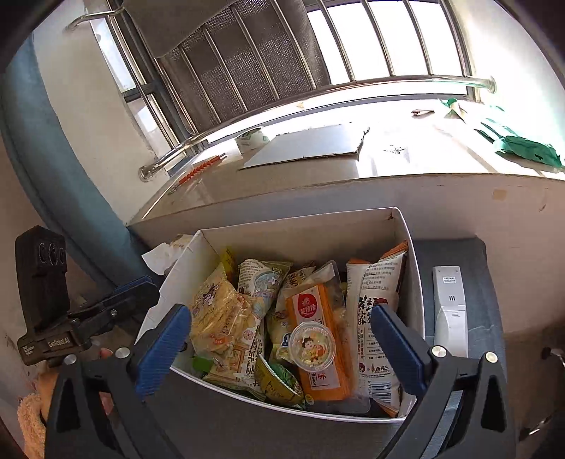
Q1. How much deeper does the spot at pixel column 279, row 57 sit in the image than the orange pack at column 321, row 318 in inches? Round it. Use a full sentence.
A1. Compared with the orange pack at column 321, row 318, the spot at pixel column 279, row 57 is farther from the lens by 11 in.

Q2. How much deeper does the spot at pixel column 384, row 251 sit in the image than the spot at pixel column 350, row 347 in inches? Round it. Use a full sentence.
A2. Compared with the spot at pixel column 350, row 347, the spot at pixel column 384, row 251 is farther from the lens by 3 in.

Q3. How much deeper does the spot at pixel column 296, row 105 sit in the image than the spot at pixel column 292, row 296 in inches? Round it. Use a full sentence.
A3. Compared with the spot at pixel column 292, row 296, the spot at pixel column 296, row 105 is farther from the lens by 15 in.

Q4. How much deeper does the spot at pixel column 176, row 126 sit in the image than the spot at pixel column 169, row 207 in inches? Round it. Use a full sentence.
A4. Compared with the spot at pixel column 169, row 207, the spot at pixel column 176, row 126 is farther from the lens by 12 in.

